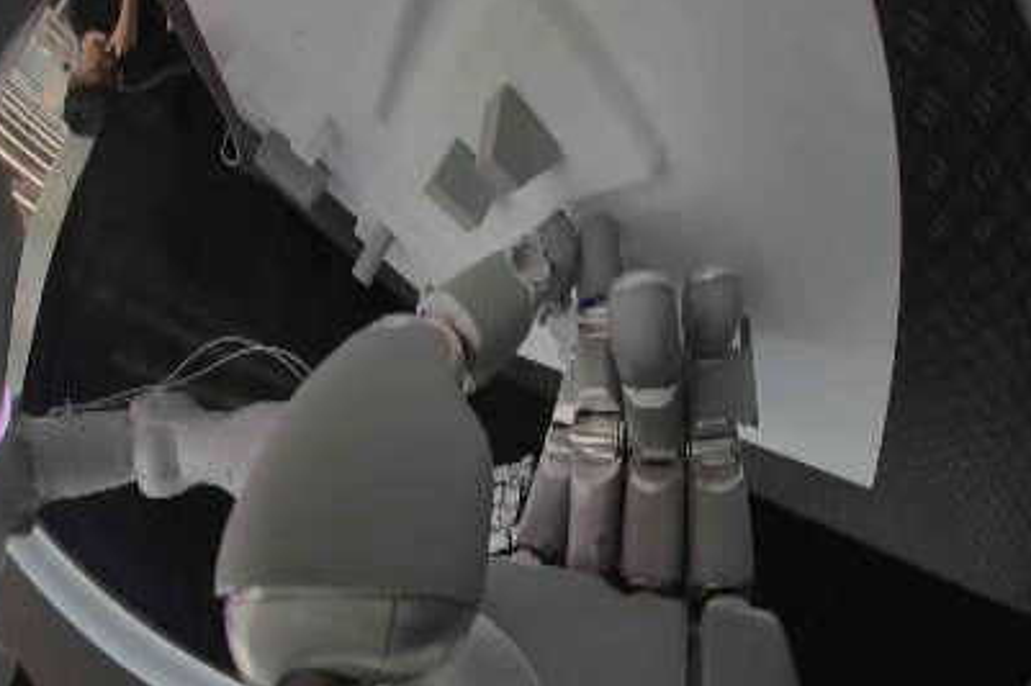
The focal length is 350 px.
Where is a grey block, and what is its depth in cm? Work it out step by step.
Position in the image: (456, 186)
Endpoints: (438, 169), (490, 203)
Apparent span = sqrt((490 - 438)**2 + (203 - 169)**2) = 62 px
Physical span ~ 1.9 cm
Distance = focal length * physical span / apparent span = 350 * 1.9 / 62 = 10.7 cm
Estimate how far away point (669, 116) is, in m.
0.068
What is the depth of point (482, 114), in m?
0.093
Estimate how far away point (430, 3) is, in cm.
7.5
